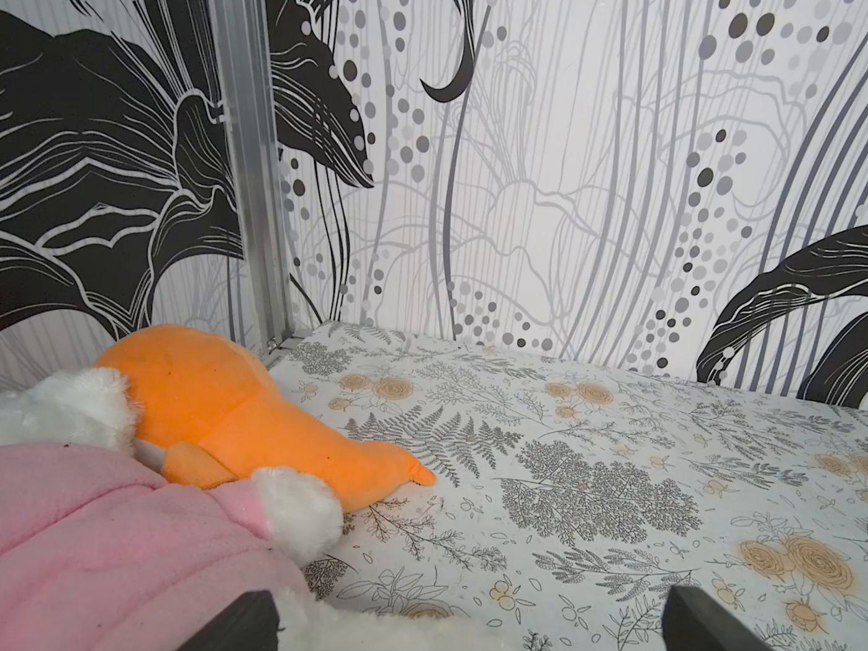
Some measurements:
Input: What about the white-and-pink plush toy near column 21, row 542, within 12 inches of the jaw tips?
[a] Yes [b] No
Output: [a] Yes
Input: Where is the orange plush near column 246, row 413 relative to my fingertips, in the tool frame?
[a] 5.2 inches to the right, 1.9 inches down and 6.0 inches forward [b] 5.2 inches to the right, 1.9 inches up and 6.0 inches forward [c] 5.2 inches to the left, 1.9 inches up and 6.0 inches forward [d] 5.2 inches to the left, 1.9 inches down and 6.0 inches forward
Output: [d] 5.2 inches to the left, 1.9 inches down and 6.0 inches forward
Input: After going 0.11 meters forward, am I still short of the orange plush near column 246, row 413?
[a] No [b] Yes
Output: [b] Yes
